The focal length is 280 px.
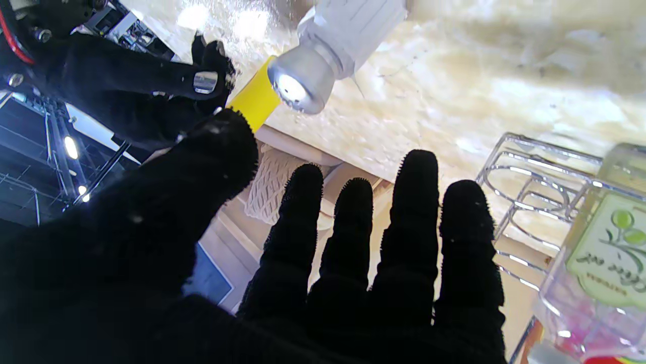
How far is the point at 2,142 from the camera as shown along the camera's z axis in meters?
2.964

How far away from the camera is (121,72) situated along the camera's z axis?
0.585 ft

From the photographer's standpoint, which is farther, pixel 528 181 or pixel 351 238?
pixel 528 181

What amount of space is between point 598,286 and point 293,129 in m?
0.510

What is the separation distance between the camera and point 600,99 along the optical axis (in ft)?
0.453

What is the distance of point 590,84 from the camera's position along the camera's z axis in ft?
0.443

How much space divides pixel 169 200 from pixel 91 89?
0.187 metres

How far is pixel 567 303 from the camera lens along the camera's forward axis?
129 millimetres

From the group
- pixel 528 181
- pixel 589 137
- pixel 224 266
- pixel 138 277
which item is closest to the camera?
pixel 138 277

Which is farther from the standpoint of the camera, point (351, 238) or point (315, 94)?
point (315, 94)

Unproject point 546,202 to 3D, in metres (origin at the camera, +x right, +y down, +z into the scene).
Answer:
(0.195, 0.014, 0.236)

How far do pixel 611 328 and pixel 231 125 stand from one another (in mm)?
179

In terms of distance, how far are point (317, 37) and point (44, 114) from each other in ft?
14.791

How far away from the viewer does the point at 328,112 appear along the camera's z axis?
37.8 cm

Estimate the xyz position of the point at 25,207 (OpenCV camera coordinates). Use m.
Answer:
(-3.307, 0.228, 3.039)

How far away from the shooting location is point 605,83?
0.426 ft

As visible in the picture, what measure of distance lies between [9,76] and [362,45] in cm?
23.2

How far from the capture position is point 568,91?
0.145 meters

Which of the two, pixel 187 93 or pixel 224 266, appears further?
pixel 224 266

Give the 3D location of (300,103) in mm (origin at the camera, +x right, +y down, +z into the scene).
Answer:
(-11, -45, 149)

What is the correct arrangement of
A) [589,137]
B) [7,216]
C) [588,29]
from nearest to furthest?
[588,29], [589,137], [7,216]

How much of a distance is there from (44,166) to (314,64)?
14.744 feet

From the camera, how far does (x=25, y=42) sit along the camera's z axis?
0.177m
